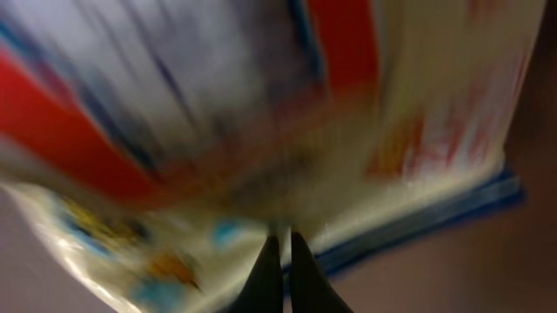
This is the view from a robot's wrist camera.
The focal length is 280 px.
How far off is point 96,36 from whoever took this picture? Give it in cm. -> That's 6.7 cm.
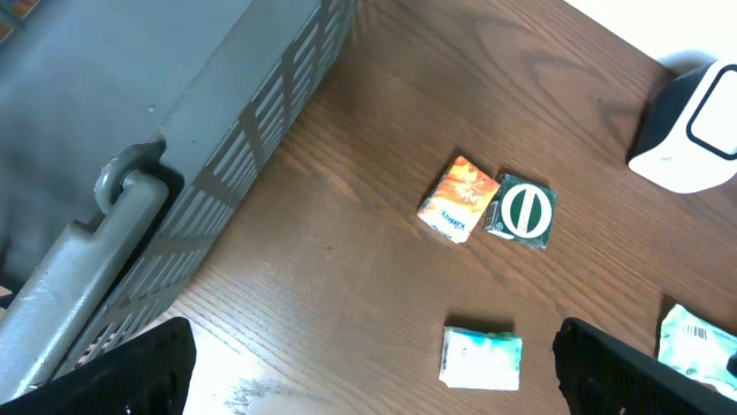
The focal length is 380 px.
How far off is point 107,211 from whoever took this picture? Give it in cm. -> That's 15.1 cm.
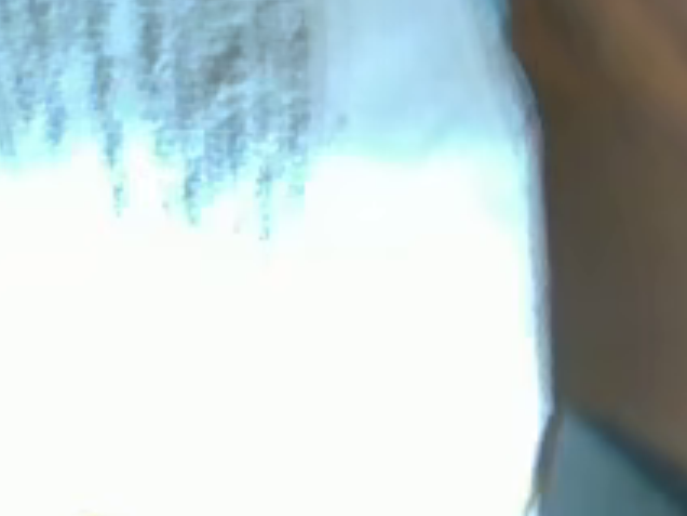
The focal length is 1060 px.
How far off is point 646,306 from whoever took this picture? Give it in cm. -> That's 26.3 cm.
